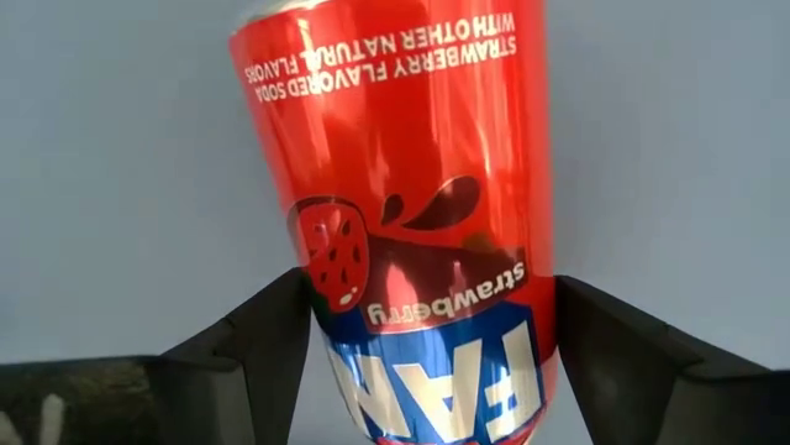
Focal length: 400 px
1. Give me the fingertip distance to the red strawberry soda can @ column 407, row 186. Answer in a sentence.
Distance is 0.045 meters.
